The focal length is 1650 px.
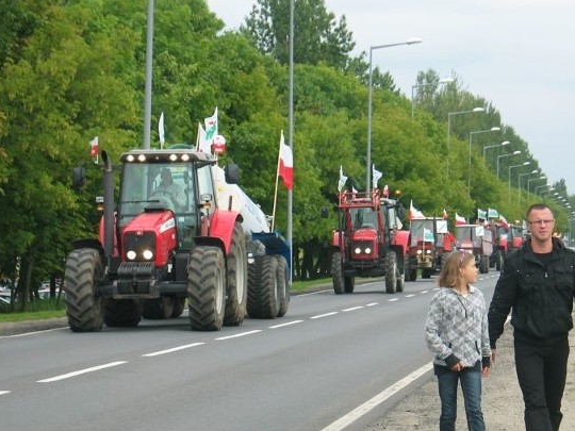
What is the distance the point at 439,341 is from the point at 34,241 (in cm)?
3292

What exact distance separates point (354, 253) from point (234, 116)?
78.7 feet

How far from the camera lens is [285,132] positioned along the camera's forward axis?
69478mm

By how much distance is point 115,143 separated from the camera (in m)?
36.6

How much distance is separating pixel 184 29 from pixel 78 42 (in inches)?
895

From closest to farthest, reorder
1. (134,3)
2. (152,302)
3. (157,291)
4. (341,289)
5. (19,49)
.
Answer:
(157,291), (152,302), (19,49), (341,289), (134,3)

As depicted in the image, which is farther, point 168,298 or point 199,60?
point 199,60

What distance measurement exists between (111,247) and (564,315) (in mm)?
16056

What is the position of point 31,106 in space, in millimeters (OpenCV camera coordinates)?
(-5414, -2296, 34818)

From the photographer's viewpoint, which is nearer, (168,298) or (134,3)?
(168,298)

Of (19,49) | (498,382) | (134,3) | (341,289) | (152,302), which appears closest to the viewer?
(498,382)

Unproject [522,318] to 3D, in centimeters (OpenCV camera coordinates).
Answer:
(148, 65, 1034)

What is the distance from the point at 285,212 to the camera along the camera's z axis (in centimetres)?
6682

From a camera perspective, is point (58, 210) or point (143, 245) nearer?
point (143, 245)

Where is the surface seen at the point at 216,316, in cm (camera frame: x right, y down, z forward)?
(-109, 156, 2532)

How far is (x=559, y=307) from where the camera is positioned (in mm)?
10239

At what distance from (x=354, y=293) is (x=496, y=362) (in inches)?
1106

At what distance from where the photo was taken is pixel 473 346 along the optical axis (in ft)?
35.3

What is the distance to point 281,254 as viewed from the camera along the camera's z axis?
31.2 metres

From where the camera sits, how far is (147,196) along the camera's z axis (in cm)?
2605

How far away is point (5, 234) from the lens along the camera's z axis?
4051cm

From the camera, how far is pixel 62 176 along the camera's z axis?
37076mm

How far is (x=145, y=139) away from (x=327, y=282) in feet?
78.5
